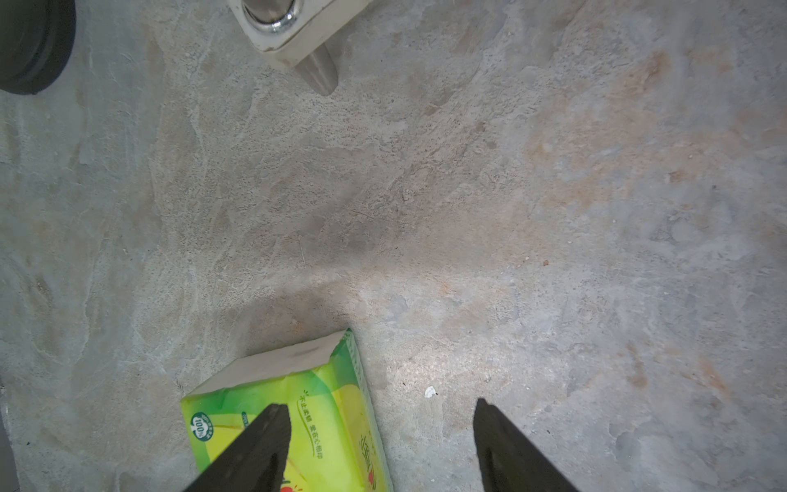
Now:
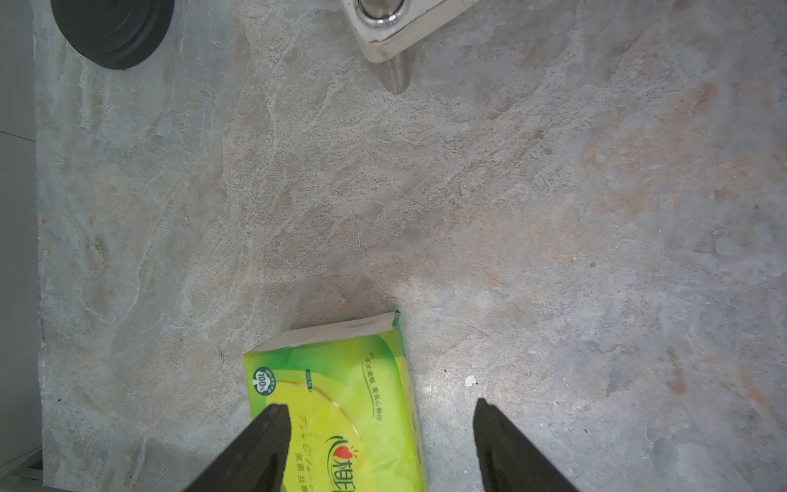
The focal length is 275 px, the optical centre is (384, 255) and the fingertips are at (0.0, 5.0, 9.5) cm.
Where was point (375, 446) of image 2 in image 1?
[319, 483]
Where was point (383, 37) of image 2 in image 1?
[279, 43]
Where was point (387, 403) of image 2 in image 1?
[327, 440]
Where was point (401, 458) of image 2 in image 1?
[348, 490]
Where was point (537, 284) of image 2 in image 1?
[489, 288]
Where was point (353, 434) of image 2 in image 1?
[295, 474]
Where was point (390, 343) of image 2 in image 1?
[325, 378]
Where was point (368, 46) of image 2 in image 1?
[265, 55]
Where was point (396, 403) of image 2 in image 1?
[337, 438]
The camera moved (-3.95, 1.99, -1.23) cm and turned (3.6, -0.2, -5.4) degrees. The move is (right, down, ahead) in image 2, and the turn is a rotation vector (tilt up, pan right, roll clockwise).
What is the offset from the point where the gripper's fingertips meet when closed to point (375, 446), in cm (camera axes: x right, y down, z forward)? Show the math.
In image 1: (319, 483)
Lens distortion: small
With the camera's turn undone = (319, 483) rotated by (-3.6, 0.2, 5.4) degrees = (293, 506)
Shift in x = 293 - 375 = -82 px
Pixels from centre = 293 - 384 = -91 px
Depth = (focal length * move right - pixels from centre * move ahead) / shift = (275 * (-3.95) - (-91) * (-1.23)) / (-82) = (-1086.25 - 111.93) / (-82) = -1198.18 / (-82) = 14.6 cm
Right of the camera: about -0.5 cm
Down from the camera: about 9.4 cm
Offset = (right, down, depth) - fingertips = (-0.5, 9.4, 14.6) - (0.0, 5.0, 9.5) = (-0.5, 4.4, 5.1) cm
Between the fingers? no
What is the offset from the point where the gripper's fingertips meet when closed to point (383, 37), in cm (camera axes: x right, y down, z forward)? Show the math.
In image 1: (279, 43)
Lens distortion: small
With the camera's turn undone = (279, 43) rotated by (-3.6, 0.2, 5.4) degrees = (303, 61)
Shift in x = 303 - 383 = -80 px
Pixels from centre = 303 - 384 = -81 px
Depth = (focal length * move right - pixels from centre * move ahead) / shift = (275 * (-3.95) - (-81) * (-1.23)) / (-80) = (-1086.25 - 99.63) / (-80) = -1185.88 / (-80) = 14.8 cm
Right of the camera: about 0.0 cm
Down from the camera: about -11.0 cm
Offset = (right, down, depth) - fingertips = (0.0, -11.0, 14.8) - (0.0, 5.0, 9.5) = (0.0, -16.0, 5.3) cm
Between the fingers? no
